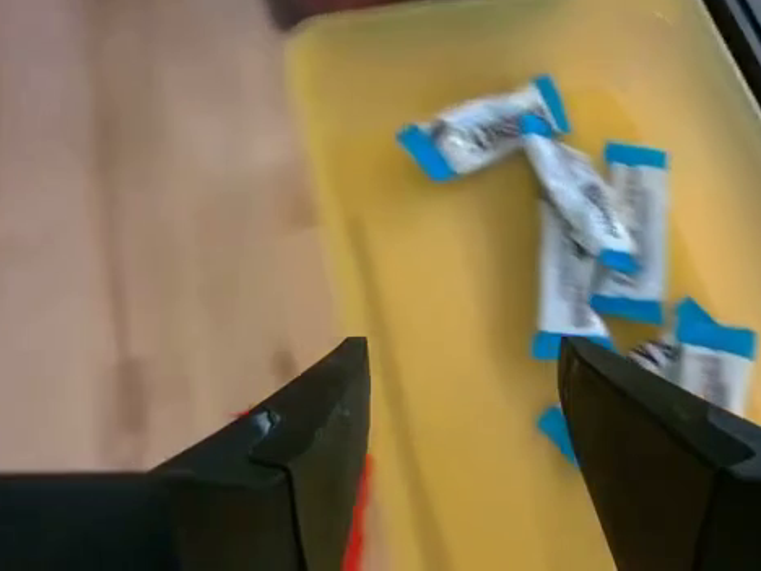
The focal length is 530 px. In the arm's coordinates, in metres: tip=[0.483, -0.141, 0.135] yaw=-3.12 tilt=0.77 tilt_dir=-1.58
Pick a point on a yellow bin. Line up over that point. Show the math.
Yellow bin: at (428, 243)
Going straight down, the gripper lands at: (442, 438)
Error right in the picture: about -0.007 m
Error up in the picture: about 0.091 m
Picture right, in the arm's axes = (cos(yaw), sin(yaw)) = (cos(-3.12), sin(-3.12)) = (-1.000, -0.022)
Picture up, in the arm's axes = (-sin(yaw), cos(yaw)) = (0.022, -1.000)
Move = error right * picture right + error up * picture up = -0.007 * (-1.000, -0.022) + 0.091 * (0.022, -1.000) = (0.009, -0.091) m
New position = tip + move = (0.483, -0.141) + (0.009, -0.091) = (0.492, -0.232) m
Distance to move = sqrt(0.009^2 + (-0.091)^2) = 0.091 m
Lined up before moving (within 0.02 m)? 0.091 >= 0.02, so no
